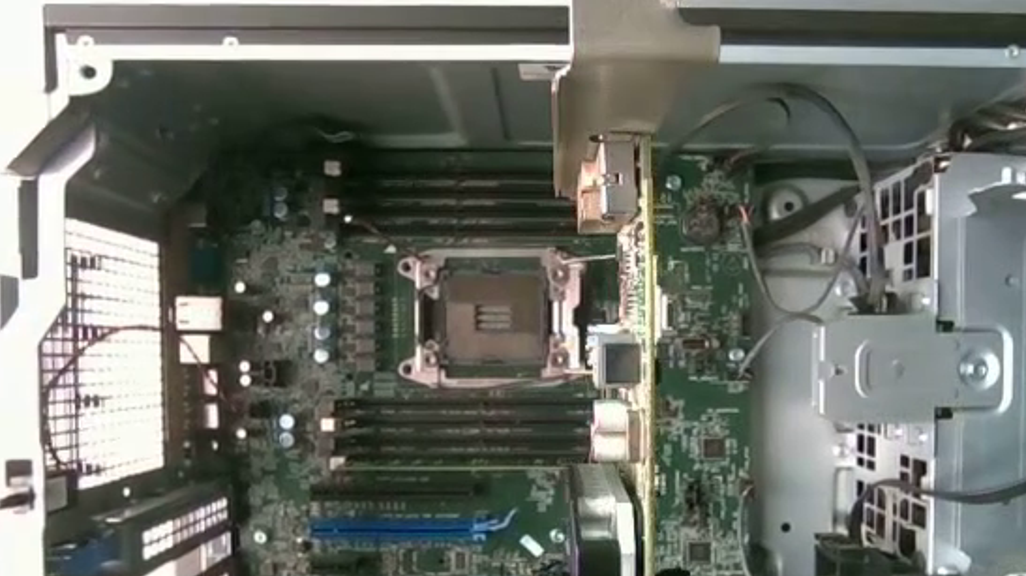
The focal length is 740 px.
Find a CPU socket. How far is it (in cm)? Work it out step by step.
Position in the image: (492, 306)
Edge pixels: (415, 318), (573, 318)
Apparent size = 573 - 415 = 158 px
Real size ≈ 8.6 cm
Distance = focal length · real size / apparent size = 740 · 8.6 / 158 = 40.3 cm
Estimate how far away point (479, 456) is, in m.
0.406
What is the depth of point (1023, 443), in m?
0.335
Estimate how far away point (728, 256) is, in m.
0.409
